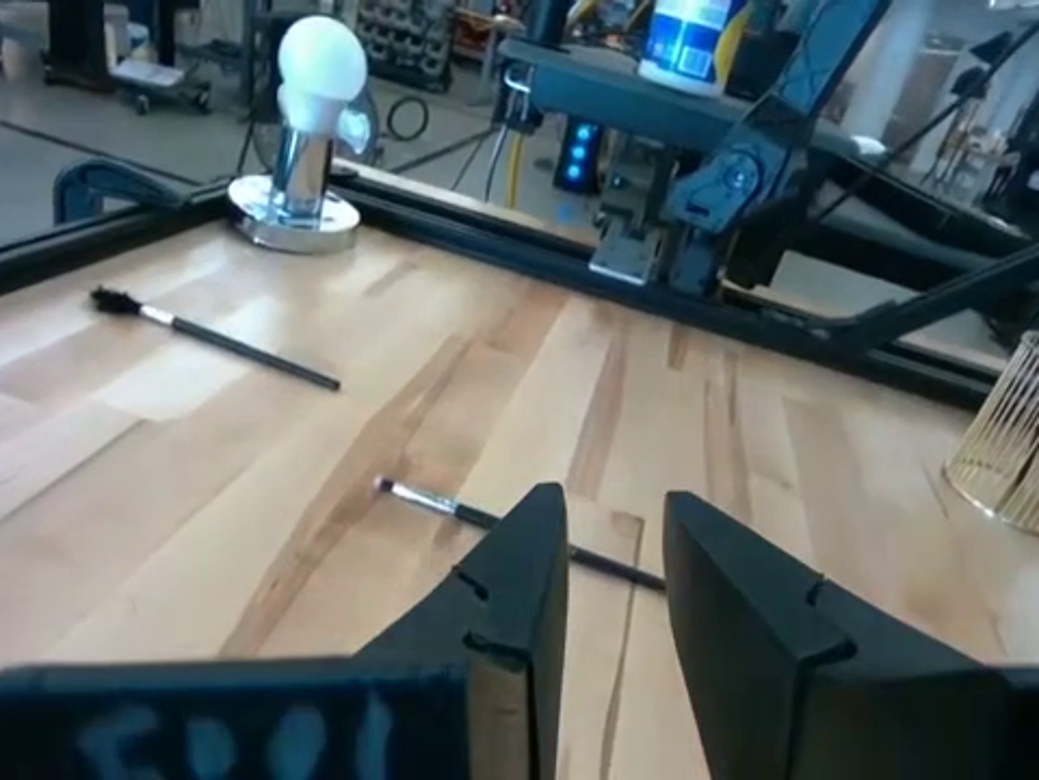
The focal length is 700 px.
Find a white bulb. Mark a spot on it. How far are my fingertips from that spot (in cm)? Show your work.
Where the fingertips would meet: pixel (625, 519), depth ≈ 11.0 cm
White bulb: pixel (321, 46), depth ≈ 47.1 cm
Ahead = object depth − fingertip depth = 47.1 − 11.0 = 36.1 cm
Right of the fingertips ≈ -17.2 cm
Down from the fingertips ≈ -25.5 cm
Straight-line distance = √(ahead² + right² + down²) = √(36.1² + (-17.2)² + (-25.5)²) = 47.4 cm
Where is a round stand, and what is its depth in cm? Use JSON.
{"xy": [286, 235], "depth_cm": 50.5}
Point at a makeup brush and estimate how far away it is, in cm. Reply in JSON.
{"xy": [113, 302], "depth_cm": 38.4}
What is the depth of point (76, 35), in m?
3.45
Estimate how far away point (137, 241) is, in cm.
45.6
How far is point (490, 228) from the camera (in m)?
0.63
